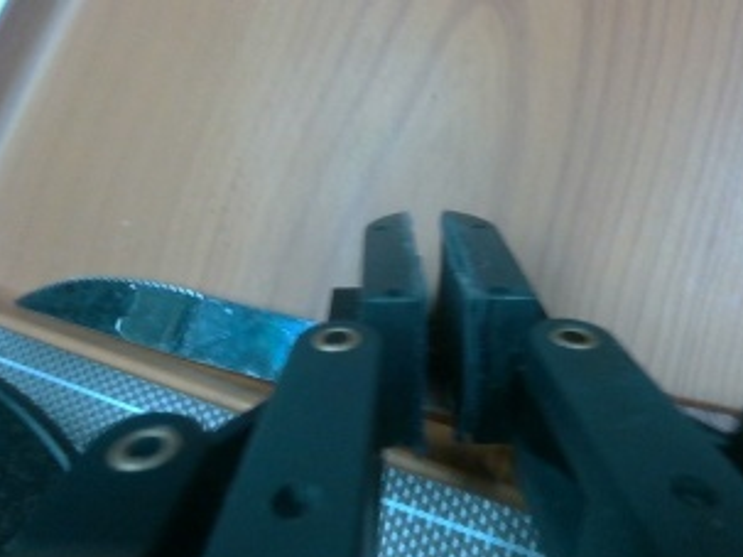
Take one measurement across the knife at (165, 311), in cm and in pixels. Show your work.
Actual size: about 1.5 cm
Edge pixels: (156, 350), (172, 286)
Size in the image = sqrt((172 - 156)^2 + (350 - 286)^2) = 66 px
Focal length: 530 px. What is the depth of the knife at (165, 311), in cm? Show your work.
Distance from the camera = focal length * actual size / size in the image = 530 * 1.5 / 66 = 12.0 cm
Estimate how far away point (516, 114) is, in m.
0.119
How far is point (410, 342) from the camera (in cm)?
7.8
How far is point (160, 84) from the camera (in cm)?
14.7
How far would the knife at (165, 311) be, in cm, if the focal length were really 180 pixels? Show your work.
Distance from the camera = focal length * actual size / size in the image = 180 * 1.5 / 66 = 4.1 cm
